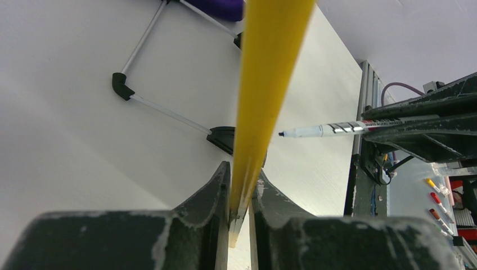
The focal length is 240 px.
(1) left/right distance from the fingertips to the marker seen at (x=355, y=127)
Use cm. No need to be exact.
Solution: Right by 9cm.
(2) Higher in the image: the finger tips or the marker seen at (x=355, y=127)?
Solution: The marker seen at (x=355, y=127).
